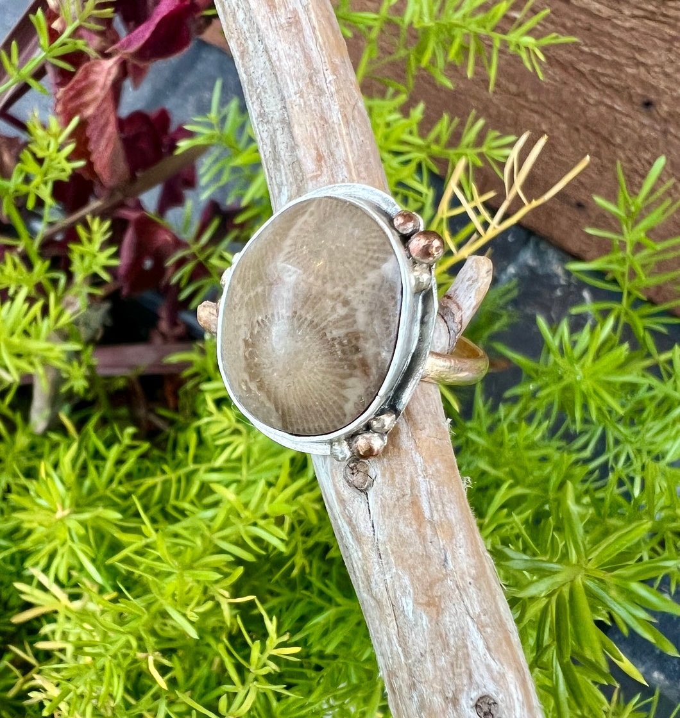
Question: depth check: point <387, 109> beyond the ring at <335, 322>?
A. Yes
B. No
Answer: A

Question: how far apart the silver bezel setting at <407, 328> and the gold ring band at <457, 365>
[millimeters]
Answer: 9 millimeters

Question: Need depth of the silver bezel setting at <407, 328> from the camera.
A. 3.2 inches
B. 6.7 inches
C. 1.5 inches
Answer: A

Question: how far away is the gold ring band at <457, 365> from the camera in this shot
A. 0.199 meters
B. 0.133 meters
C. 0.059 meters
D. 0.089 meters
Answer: D

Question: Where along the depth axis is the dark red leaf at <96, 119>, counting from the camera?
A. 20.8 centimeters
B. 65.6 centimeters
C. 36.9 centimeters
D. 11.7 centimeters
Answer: D

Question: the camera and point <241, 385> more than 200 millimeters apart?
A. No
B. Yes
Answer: A

